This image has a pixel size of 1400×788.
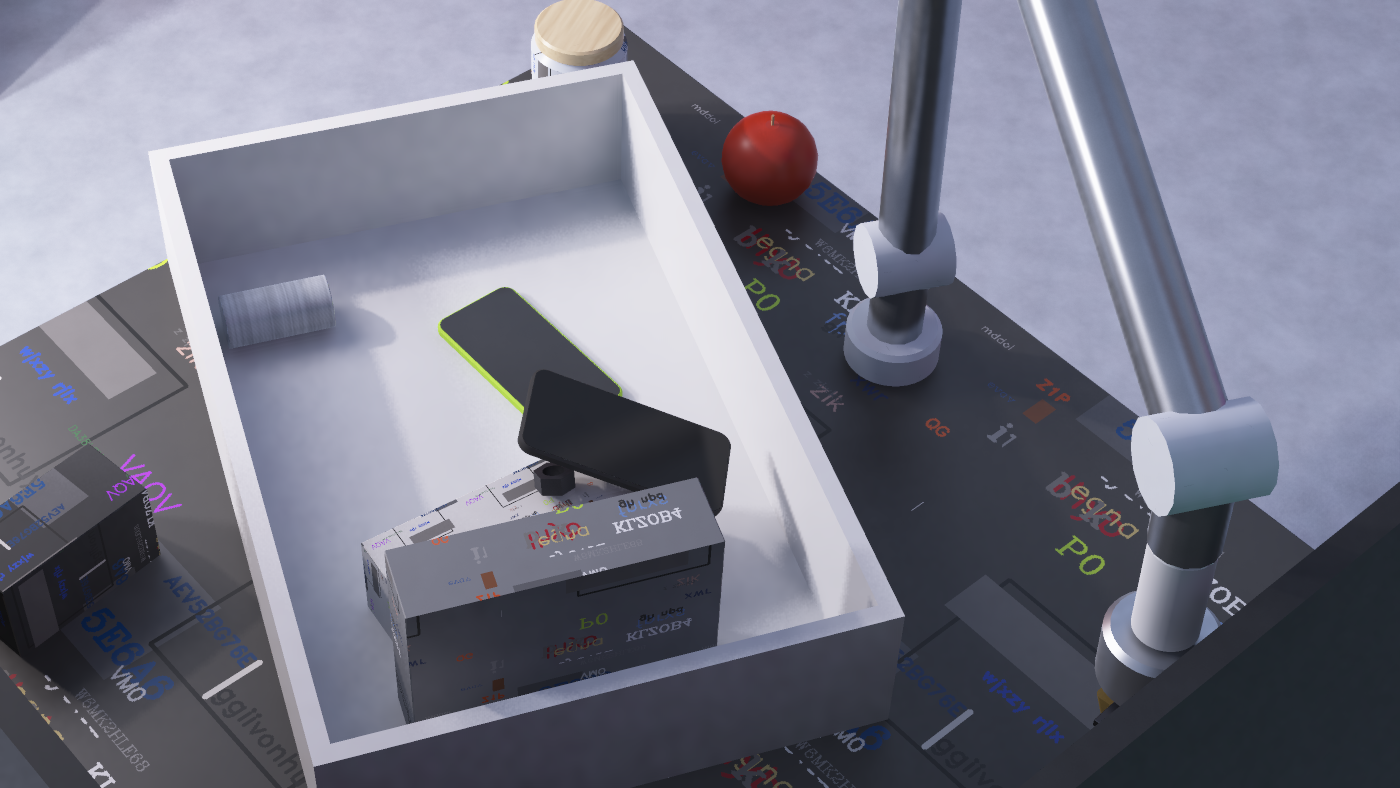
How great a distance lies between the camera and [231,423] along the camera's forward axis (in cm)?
167.4

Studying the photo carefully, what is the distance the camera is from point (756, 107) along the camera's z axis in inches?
121.32

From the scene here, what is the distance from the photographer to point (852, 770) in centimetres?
163.9

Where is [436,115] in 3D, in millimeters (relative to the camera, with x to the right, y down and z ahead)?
(-213, -225, 1914)

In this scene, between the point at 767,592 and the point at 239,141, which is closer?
the point at 767,592

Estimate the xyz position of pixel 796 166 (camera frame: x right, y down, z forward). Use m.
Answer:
(0.080, -0.189, 1.973)

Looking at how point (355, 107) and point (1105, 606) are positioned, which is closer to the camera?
point (1105, 606)

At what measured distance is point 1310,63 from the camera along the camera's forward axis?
3.183 metres

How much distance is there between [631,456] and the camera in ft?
5.588

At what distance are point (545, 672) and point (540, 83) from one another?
1.826 feet

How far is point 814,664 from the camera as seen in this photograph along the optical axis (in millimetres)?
1586

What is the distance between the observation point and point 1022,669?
170.2 centimetres

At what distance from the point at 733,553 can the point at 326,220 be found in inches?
18.40

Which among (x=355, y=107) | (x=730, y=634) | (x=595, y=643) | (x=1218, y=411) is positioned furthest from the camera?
(x=355, y=107)

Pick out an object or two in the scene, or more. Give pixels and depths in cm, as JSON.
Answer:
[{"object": "box", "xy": [554, 598], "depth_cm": 153.7}, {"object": "nut", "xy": [553, 480], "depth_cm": 167.6}]

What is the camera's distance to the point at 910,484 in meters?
1.816

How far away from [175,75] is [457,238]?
4.068ft

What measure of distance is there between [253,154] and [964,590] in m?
0.657
